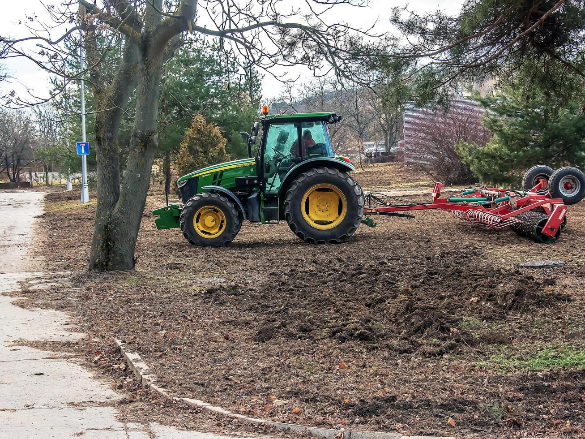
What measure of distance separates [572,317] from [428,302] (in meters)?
1.57

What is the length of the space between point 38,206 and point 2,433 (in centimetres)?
2712

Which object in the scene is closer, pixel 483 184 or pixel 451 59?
pixel 451 59

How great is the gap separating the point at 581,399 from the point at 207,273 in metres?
6.75

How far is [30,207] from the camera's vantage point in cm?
2923

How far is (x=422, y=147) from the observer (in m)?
27.7

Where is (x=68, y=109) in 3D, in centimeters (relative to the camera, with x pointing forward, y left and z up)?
(927, 340, 168)

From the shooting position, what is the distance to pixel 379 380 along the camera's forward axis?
506 cm

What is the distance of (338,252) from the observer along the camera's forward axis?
11.6 metres

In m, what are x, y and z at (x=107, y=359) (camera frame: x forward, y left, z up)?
(6.06, 1.84, -1.38)

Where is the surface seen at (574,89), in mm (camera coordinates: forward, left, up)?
(8820, -4038, 1862)

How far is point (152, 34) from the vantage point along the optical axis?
9.62 m

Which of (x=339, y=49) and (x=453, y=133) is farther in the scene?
(x=453, y=133)

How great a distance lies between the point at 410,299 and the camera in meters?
7.38

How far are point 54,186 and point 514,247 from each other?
47388 millimetres

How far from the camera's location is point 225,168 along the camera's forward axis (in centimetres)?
1322

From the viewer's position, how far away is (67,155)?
31.6 metres

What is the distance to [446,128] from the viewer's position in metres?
26.8

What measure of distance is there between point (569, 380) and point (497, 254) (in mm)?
5842

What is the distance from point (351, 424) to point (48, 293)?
6424 millimetres

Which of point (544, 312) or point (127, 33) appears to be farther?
point (127, 33)

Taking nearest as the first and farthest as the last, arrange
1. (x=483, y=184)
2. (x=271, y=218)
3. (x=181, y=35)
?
(x=181, y=35) < (x=271, y=218) < (x=483, y=184)

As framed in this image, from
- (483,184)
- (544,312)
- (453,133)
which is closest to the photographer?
(544,312)
